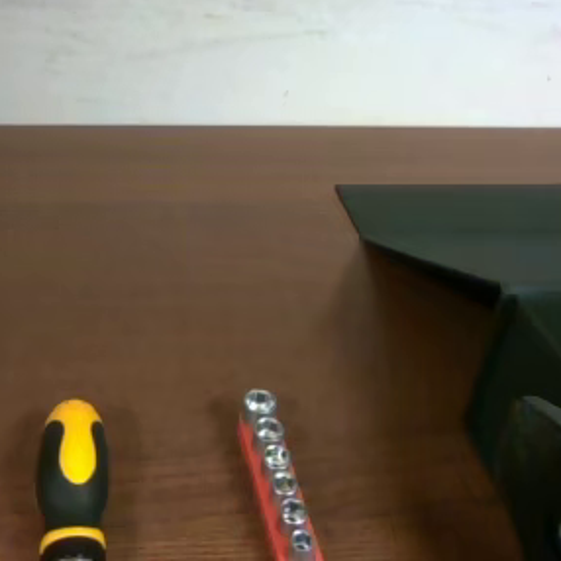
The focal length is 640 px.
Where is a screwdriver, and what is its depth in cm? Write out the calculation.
Position in the image: (73, 463)
Opposite edges: (36, 480), (108, 480)
Apparent span = 108 − 36 = 72 px
Real span ≈ 2.8 cm
Distance from the camera = focal length × real span ÷ apparent span = 640 × 2.8 ÷ 72 = 24.9 cm
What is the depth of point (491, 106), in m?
0.645
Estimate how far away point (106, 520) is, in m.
0.264
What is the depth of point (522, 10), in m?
0.596
